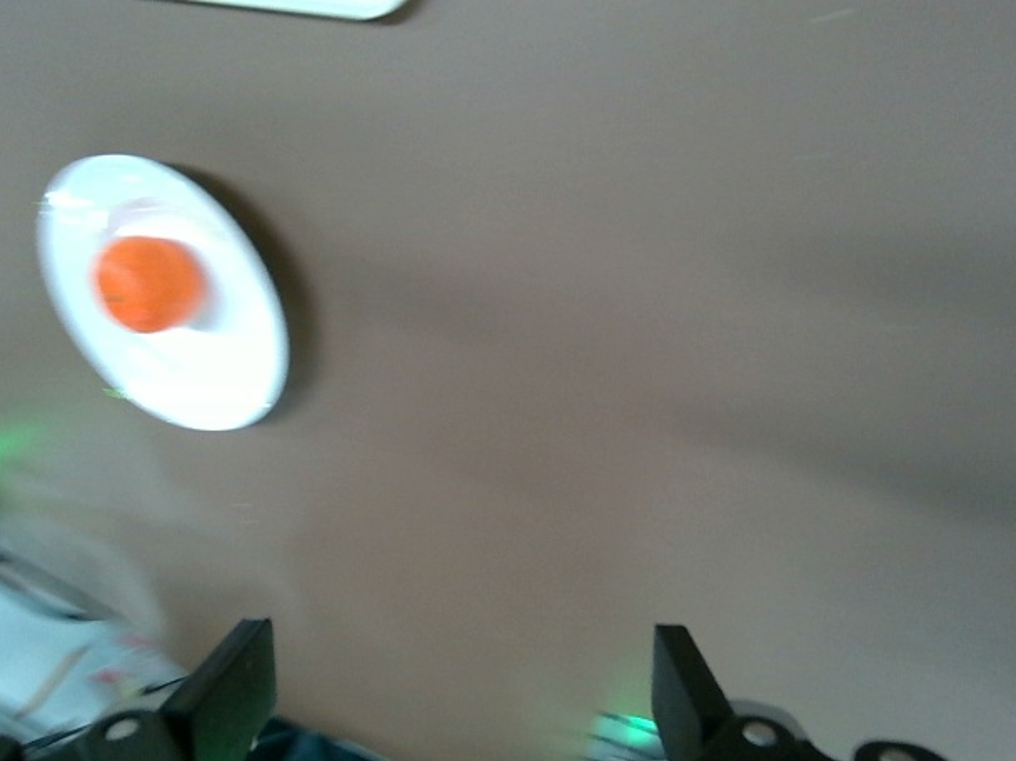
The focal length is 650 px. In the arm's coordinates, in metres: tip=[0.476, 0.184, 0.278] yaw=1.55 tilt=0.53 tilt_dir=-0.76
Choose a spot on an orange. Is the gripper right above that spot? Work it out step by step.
Orange: pixel (149, 279)
Going straight down, the gripper lands at: (654, 294)
Gap right in the picture ≈ -0.354 m
Gap up in the picture ≈ -0.008 m, ignoring height (the point only appears above the landing spot because of the viewpoint)
Picture right, in the arm's axes = (cos(yaw), sin(yaw)) = (cos(1.55), sin(1.55)) = (0.021, 1.000)
Picture up, in the arm's axes = (-sin(yaw), cos(yaw)) = (-1.000, 0.021)
Move = gap right · picture right + gap up · picture up = -0.354 · (0.021, 1.000) + (-0.008) · (-1.000, 0.021) = (0.001, -0.354) m
Goal = tip + move = (0.476, 0.184) + (0.001, -0.354) = (0.477, -0.170) m
Distance to move = √(0.001² + (-0.354)²) = 0.354 m
Lined up (within 0.02 m)? 0.354 ≥ 0.02, so no
